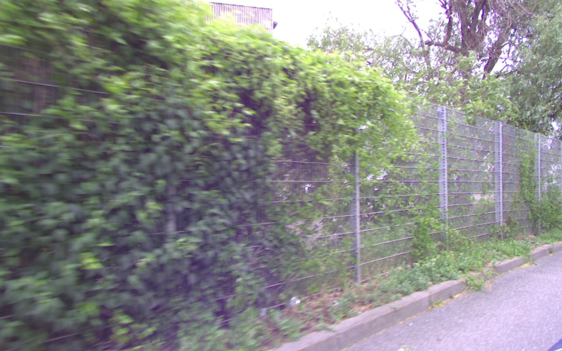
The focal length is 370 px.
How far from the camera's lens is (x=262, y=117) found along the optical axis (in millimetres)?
3388

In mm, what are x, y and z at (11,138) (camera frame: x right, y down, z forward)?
(-1703, -225, 2213)

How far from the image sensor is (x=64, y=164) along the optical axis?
238 centimetres

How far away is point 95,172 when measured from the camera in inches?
97.2

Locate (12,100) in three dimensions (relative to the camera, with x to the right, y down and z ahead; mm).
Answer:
(-1726, -461, 2245)

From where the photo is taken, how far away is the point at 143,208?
2523 millimetres

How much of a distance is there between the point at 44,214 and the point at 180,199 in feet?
3.44

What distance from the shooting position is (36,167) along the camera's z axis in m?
2.19

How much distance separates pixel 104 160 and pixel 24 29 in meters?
0.89

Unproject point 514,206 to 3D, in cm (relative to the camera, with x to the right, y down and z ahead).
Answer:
(509, 65, 850)

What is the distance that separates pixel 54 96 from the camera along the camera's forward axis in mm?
2407

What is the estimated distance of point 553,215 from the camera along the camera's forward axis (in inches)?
401

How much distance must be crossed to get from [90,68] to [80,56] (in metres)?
0.27

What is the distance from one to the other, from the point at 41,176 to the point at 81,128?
0.45 m

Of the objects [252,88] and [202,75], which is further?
[252,88]

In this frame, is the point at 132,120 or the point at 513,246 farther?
the point at 513,246

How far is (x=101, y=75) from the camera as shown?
2.45 meters

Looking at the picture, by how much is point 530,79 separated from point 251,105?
1321 centimetres

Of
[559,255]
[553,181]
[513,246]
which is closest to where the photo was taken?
[513,246]

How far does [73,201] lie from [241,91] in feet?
5.45

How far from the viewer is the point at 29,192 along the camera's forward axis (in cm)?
219

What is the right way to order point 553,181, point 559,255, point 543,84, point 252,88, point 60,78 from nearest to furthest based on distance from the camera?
point 60,78 → point 252,88 → point 559,255 → point 553,181 → point 543,84

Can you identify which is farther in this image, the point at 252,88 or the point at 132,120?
the point at 252,88
